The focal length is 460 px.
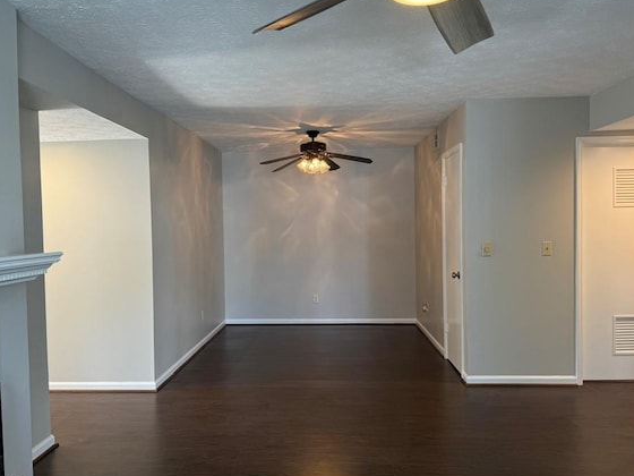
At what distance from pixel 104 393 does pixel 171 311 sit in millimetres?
881

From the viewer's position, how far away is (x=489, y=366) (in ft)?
12.9

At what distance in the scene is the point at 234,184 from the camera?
640cm

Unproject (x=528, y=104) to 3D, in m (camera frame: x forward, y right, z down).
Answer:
(3.84, 1.75, -1.10)

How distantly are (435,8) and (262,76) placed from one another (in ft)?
5.01

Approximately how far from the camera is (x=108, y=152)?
3.77m

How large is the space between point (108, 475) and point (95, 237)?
1952 mm

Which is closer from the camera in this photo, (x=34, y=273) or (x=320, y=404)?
(x=34, y=273)

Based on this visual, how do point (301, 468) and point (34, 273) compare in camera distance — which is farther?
point (301, 468)

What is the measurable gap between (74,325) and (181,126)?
83.4 inches

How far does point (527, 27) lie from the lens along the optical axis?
2365 millimetres

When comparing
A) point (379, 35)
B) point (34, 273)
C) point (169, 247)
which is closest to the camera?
point (34, 273)

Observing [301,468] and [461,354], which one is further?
[461,354]

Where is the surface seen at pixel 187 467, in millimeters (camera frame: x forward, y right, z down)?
(2644, -757, 1337)

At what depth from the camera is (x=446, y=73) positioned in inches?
121

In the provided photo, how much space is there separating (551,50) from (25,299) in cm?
313

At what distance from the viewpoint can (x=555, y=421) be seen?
325 cm

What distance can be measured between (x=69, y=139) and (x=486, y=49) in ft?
10.5

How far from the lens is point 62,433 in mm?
3091

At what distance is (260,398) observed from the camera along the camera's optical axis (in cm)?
368

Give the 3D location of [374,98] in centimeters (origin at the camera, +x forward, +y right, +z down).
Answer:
(363, 45, -110)

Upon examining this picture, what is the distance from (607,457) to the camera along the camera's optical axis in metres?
2.77

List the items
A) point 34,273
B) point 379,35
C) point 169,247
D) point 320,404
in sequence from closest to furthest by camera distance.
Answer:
point 34,273 < point 379,35 < point 320,404 < point 169,247
